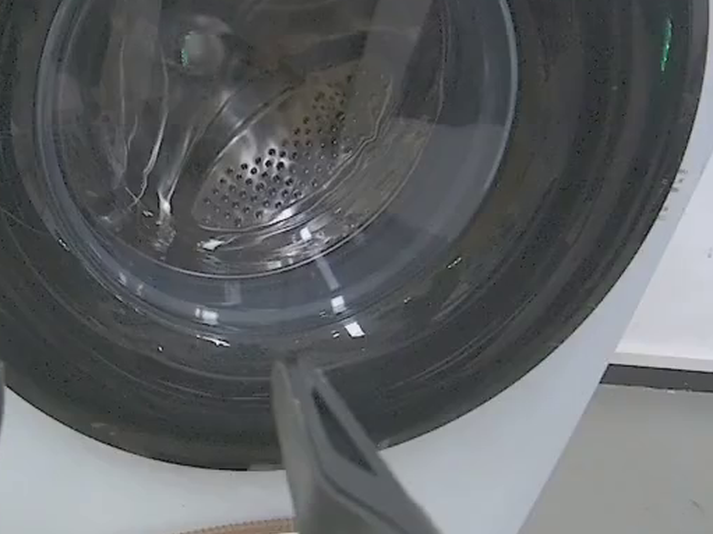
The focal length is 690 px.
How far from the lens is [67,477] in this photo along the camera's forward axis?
513 millimetres

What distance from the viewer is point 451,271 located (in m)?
0.526

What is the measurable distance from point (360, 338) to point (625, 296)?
0.198 metres

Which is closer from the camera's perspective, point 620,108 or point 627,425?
point 620,108

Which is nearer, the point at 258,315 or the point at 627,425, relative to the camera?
the point at 258,315

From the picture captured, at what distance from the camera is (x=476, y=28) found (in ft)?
1.577

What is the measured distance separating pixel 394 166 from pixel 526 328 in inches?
5.81

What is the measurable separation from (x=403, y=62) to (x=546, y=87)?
0.295 feet

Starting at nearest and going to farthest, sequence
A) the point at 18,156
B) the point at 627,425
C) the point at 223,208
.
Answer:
the point at 18,156 < the point at 223,208 < the point at 627,425

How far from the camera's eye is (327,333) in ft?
1.745

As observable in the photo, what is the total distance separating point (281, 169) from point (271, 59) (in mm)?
79

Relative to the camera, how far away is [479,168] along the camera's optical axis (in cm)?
52.1

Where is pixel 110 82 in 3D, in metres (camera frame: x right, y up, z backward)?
(-0.160, 0.125, -0.444)

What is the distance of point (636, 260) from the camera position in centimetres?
56.4

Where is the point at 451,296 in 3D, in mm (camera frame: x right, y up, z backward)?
(63, -22, -521)

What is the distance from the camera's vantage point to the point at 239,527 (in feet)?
1.826

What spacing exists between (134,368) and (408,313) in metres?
0.202

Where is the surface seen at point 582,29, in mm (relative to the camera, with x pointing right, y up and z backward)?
(125, 136, -458)

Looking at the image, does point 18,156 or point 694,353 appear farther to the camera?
point 694,353

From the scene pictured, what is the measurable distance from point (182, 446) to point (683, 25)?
1.321 feet

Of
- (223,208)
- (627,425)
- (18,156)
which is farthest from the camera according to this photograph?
(627,425)

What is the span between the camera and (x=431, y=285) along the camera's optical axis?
1.733 feet

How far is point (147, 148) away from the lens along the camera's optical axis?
47.6cm
